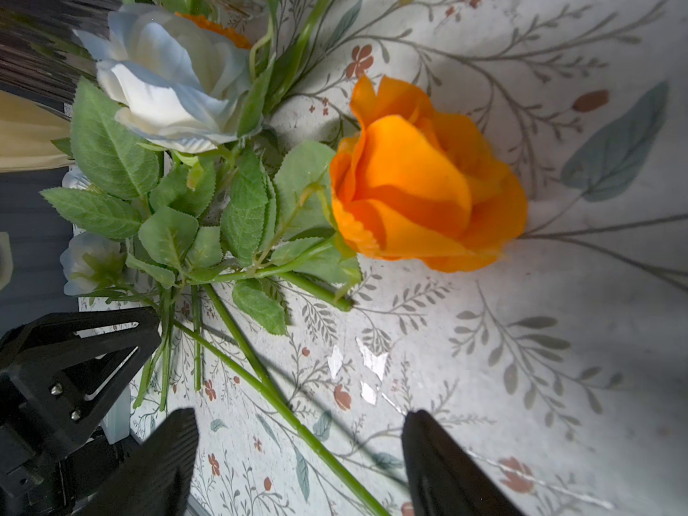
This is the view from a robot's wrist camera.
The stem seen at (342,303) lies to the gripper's right.
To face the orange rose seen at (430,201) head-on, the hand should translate 1.4 inches right and 2.3 inches up.
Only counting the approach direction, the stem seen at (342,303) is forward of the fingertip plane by 3.0 inches.
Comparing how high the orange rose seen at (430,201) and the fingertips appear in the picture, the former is higher.
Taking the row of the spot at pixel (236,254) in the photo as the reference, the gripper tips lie below it.
